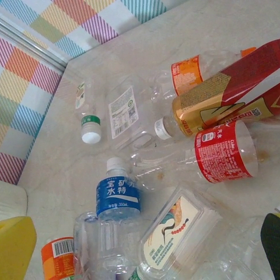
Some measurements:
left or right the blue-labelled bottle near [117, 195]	left
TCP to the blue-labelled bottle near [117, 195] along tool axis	18cm
